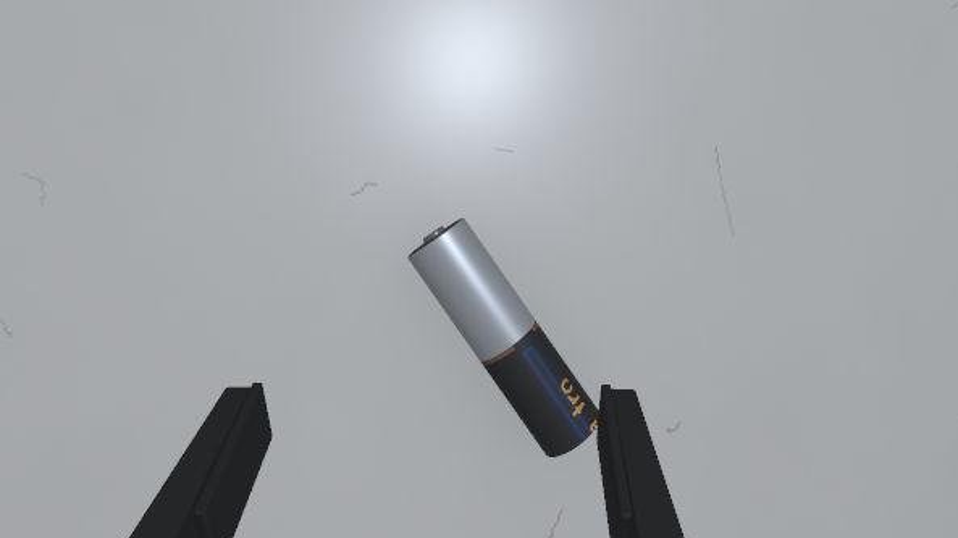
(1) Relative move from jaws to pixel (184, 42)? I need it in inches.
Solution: left by 2.9; up by 1.7; forward by 3.5
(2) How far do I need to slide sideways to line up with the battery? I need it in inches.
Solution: right by 0.5
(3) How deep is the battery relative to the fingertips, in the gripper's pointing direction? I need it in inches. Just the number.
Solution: 1.8
